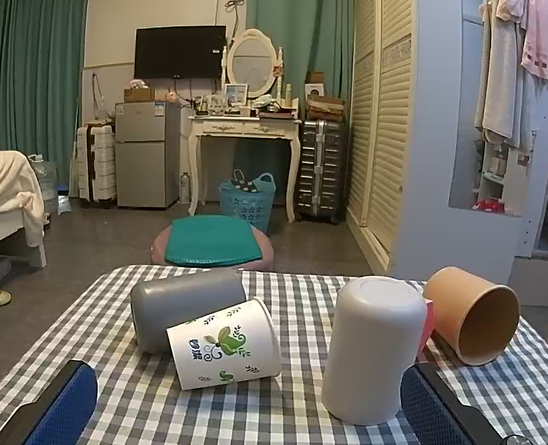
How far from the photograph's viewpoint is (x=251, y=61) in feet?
8.721

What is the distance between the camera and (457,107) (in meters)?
1.293

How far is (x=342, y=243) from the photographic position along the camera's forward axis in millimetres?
2268

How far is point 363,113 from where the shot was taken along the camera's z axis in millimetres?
2343

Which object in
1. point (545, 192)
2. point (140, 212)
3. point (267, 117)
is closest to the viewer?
point (545, 192)

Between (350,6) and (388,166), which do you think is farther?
(350,6)

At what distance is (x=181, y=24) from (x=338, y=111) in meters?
1.431

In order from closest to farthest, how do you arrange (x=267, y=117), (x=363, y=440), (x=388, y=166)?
(x=363, y=440) < (x=388, y=166) < (x=267, y=117)

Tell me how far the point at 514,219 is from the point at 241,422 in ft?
5.208

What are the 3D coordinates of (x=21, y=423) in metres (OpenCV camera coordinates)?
(-0.058, 0.046, 0.064)

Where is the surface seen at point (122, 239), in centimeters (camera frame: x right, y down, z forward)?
(-88.6, 8.8, 208.6)

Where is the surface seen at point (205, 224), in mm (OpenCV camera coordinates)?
(-159, 4, 872)

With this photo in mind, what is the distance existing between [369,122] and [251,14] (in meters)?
1.313

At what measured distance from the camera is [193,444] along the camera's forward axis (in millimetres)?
226

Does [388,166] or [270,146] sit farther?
[270,146]

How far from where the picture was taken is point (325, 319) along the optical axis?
41.0 centimetres

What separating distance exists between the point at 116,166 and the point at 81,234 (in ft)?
2.283

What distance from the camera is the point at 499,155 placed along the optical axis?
4.460ft

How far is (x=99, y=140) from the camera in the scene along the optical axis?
2.554 m

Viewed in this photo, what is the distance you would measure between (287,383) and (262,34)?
276.0cm

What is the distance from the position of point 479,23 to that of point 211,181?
213.9cm

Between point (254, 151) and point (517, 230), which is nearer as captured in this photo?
point (517, 230)

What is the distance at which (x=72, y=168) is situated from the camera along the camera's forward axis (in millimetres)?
2853
